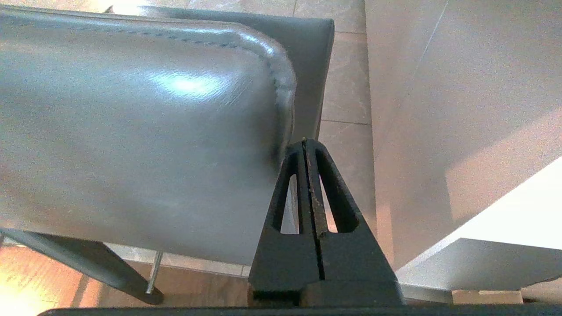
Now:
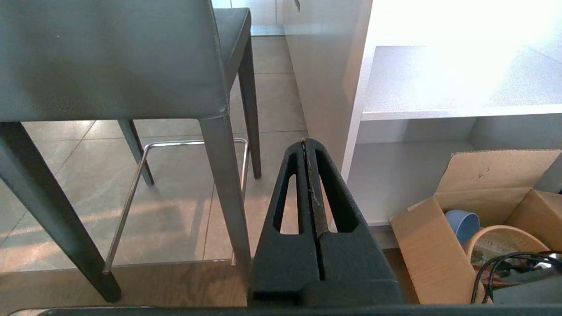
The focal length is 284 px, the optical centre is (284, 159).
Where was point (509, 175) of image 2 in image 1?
out of view
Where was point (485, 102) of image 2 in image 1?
out of view
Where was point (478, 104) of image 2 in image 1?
out of view
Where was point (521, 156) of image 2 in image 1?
out of view
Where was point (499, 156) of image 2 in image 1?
out of view
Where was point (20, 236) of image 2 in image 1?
hidden
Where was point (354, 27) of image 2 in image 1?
[500, 139]
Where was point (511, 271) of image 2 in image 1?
out of view
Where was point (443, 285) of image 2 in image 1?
out of view
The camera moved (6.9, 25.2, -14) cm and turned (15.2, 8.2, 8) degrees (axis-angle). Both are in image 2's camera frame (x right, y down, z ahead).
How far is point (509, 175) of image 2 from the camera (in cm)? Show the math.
Same point in image 1: out of view, so can't triangulate
Depth ≈ 64.7 cm
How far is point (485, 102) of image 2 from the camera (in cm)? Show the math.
Same point in image 1: out of view, so can't triangulate
Depth ≈ 53.6 cm
